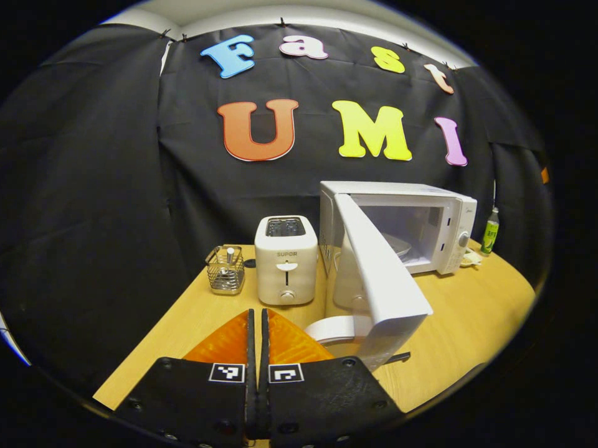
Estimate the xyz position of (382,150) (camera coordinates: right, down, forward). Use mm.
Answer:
(356, -341, 724)

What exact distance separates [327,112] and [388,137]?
28.0cm

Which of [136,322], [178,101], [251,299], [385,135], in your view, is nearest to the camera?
[251,299]

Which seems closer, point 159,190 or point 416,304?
point 416,304

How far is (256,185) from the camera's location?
695mm

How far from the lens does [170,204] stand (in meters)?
0.64

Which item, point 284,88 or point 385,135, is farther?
point 385,135

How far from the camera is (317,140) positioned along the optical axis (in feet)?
2.27

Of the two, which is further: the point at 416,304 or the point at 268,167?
the point at 268,167

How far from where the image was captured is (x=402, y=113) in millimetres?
681

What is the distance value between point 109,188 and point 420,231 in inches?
37.43

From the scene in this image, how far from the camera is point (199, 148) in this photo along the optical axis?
2.029 feet

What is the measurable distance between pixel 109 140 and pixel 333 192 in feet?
2.24

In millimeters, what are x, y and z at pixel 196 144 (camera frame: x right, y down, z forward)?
(-366, -342, 612)

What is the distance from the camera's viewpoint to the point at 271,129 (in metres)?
0.66

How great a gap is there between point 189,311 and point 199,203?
0.49 meters

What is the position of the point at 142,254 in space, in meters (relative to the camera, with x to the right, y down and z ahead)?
(-0.539, 0.124, 0.531)

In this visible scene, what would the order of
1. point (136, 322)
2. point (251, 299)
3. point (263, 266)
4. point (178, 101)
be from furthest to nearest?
point (178, 101) → point (136, 322) → point (251, 299) → point (263, 266)

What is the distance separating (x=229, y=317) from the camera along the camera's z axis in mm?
335

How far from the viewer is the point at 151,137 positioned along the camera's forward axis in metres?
0.51

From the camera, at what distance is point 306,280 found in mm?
369

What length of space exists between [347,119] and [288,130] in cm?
25.5

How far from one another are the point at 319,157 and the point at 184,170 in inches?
20.16
